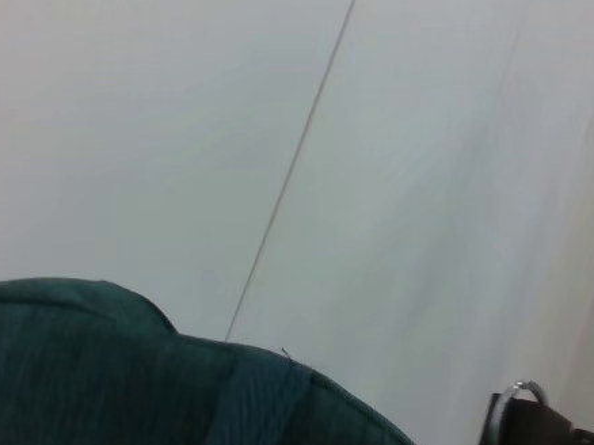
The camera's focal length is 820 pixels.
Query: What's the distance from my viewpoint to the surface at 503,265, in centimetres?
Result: about 118.5 centimetres
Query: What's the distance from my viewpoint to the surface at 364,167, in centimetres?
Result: about 80.8 centimetres
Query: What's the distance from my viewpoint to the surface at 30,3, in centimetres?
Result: about 46.7 centimetres
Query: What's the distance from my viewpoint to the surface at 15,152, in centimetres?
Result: about 47.6 centimetres
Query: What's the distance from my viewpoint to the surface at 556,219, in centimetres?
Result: about 133.6 centimetres
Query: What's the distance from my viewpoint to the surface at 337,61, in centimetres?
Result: about 73.4 centimetres
